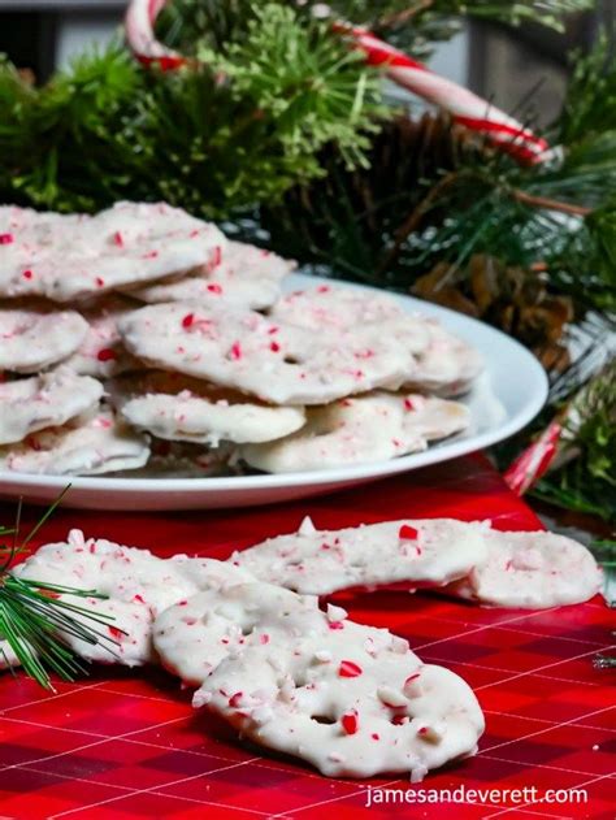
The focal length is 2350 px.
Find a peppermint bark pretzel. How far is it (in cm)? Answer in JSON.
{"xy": [430, 560], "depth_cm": 44.4}
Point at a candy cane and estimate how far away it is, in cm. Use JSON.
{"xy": [534, 460], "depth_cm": 53.5}
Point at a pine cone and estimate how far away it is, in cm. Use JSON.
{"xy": [368, 194], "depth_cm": 62.6}
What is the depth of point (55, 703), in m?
0.412
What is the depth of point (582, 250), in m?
0.602
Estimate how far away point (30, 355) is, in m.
0.490
